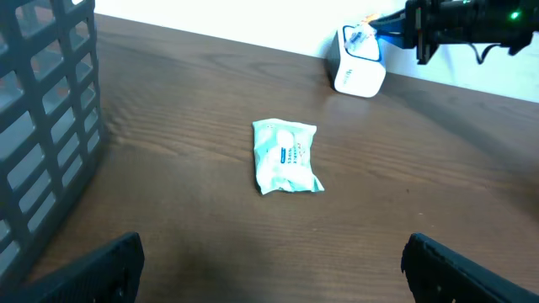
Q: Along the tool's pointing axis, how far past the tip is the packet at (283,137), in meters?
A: 0.222 m
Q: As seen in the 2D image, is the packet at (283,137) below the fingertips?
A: no
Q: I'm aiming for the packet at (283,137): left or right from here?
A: right
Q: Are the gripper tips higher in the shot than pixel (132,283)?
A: yes
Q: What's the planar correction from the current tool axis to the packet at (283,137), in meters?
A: right 0.014 m / down 0.053 m
